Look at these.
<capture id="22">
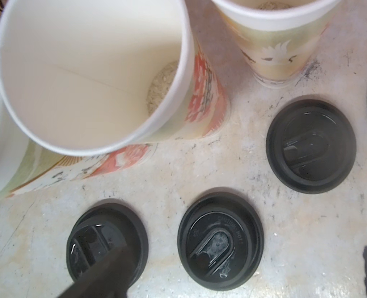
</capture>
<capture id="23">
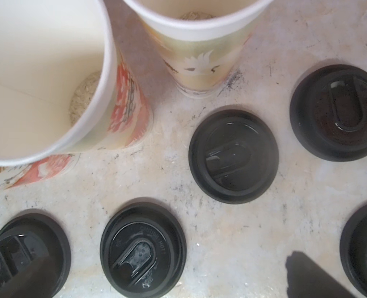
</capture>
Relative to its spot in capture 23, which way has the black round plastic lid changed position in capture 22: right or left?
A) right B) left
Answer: A
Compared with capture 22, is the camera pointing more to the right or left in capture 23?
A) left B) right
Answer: B
